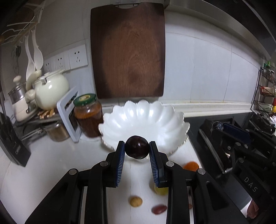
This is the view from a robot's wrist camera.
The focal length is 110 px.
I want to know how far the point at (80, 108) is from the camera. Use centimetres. 29.7 cm.
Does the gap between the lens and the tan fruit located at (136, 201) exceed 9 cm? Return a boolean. True
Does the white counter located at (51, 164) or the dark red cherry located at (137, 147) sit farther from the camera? The white counter.
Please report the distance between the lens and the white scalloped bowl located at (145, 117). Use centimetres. 43.4 cm.
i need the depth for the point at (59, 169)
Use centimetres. 24.3 cm.
